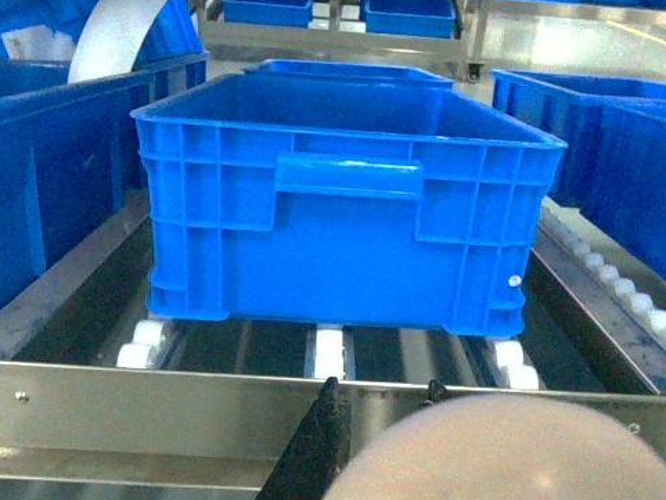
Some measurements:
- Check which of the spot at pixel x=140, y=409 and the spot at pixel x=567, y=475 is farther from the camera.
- The spot at pixel x=140, y=409 is the more distant one.
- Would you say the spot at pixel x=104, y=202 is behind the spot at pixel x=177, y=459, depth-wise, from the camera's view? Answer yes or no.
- yes
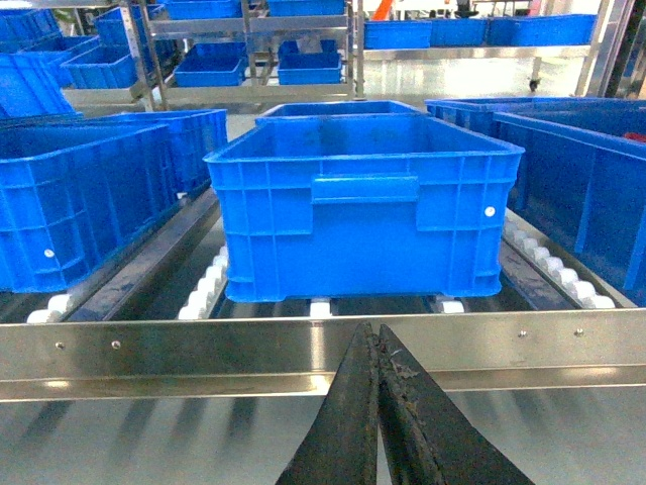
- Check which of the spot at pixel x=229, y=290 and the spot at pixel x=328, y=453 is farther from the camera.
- The spot at pixel x=229, y=290 is the more distant one.
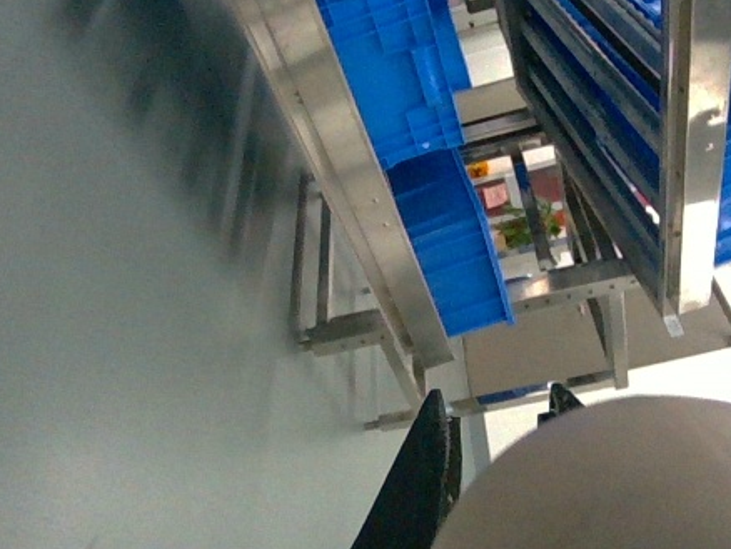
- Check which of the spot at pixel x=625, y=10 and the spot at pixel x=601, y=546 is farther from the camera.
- The spot at pixel x=625, y=10 is the more distant one.
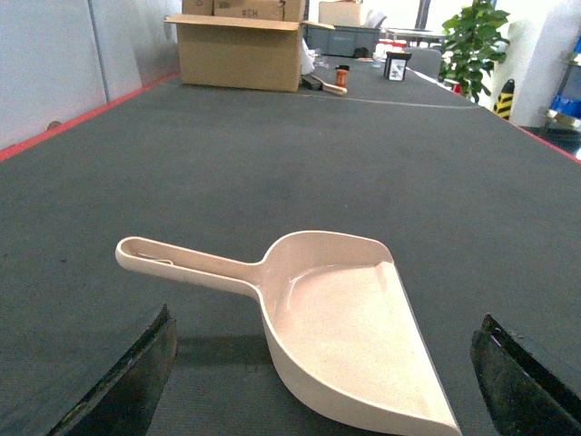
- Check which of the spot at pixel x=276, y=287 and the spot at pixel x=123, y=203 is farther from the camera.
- The spot at pixel x=123, y=203 is the more distant one.
